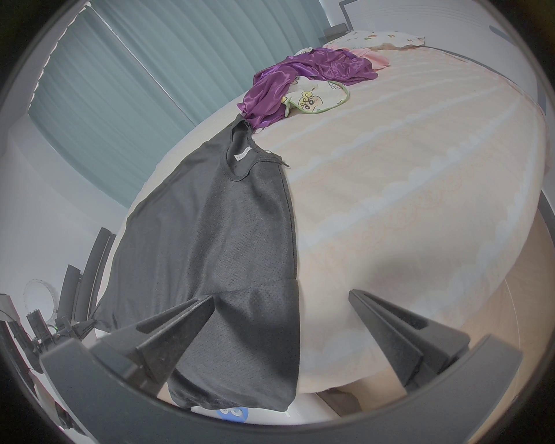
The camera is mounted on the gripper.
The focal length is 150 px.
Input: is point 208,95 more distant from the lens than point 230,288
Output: yes
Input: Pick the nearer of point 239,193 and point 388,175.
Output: point 388,175
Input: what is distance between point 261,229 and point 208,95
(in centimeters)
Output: about 164.3 cm
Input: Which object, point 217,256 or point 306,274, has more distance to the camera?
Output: point 217,256
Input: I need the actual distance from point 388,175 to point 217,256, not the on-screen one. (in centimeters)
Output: about 16.1 cm
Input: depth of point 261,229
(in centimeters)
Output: about 12.1 cm
